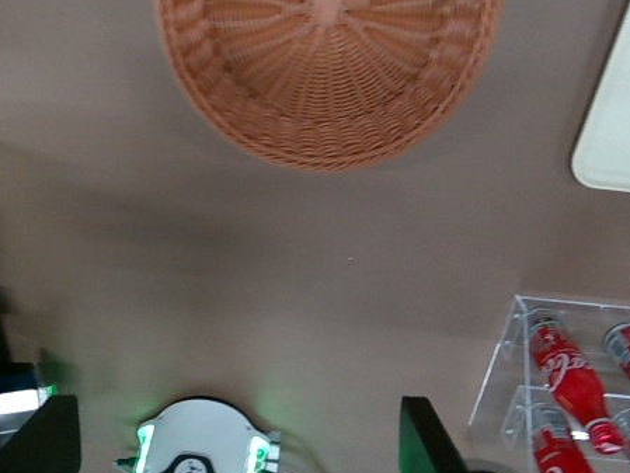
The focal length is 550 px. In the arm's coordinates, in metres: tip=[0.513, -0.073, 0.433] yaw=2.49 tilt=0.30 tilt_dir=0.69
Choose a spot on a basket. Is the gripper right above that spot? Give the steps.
Basket: pixel (329, 13)
Where the gripper would land: (297, 97)
Gap right in the image ≈ 0.029 m
Gap up in the image ≈ 0.077 m
Image right, in the arm's axes = (cos(yaw), sin(yaw)) = (cos(2.49), sin(2.49)) = (-0.795, 0.606)
Image up, in the arm's axes = (-sin(yaw), cos(yaw)) = (-0.606, -0.795)
Move = gap right * image right + gap up * image up = 0.029 * (-0.795, 0.606) + 0.077 * (-0.606, -0.795) = (-0.070, -0.044) m
Goal = tip + move = (0.513, -0.073) + (-0.070, -0.044) = (0.443, -0.117) m
Length of the move = sqrt((-0.070)^2 + (-0.044)^2) = 0.083 m
Lined up (within 0.02 m)? 0.083 >= 0.02, so no
